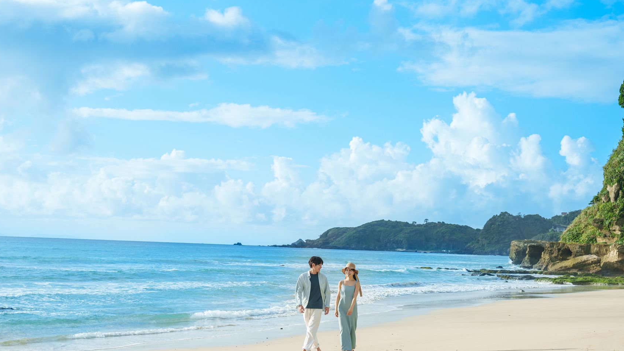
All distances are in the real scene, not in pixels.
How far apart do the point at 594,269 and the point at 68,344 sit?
34699mm

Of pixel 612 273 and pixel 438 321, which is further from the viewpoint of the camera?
pixel 612 273

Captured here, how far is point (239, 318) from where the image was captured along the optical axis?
15747 mm

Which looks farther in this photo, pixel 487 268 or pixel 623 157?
pixel 487 268

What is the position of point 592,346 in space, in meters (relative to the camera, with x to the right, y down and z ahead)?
(4.72, 2.86, 8.11)

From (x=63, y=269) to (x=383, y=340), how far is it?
1405 inches

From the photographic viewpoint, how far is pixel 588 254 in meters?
36.9

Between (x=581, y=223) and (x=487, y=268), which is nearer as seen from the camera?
(x=581, y=223)

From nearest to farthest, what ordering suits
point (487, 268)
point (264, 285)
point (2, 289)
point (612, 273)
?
1. point (2, 289)
2. point (264, 285)
3. point (612, 273)
4. point (487, 268)

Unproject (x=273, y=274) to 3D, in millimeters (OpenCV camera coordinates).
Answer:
(-3193, 8114, 40336)

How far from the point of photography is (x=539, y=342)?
8.84 meters

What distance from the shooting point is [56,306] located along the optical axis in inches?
694

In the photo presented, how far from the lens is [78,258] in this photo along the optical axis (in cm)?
5564

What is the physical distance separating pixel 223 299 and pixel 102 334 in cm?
871

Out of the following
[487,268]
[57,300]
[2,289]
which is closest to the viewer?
[57,300]

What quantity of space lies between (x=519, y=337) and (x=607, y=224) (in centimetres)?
3689

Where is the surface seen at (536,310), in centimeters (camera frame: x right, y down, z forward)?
(741, 445, 1600)

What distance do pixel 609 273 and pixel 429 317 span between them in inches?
966

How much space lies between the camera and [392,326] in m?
13.0

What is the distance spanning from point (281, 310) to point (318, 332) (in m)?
5.35

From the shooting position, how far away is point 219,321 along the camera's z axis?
15.0 m

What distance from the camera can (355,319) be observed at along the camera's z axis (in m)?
8.77

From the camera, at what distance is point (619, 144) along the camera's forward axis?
44.9m
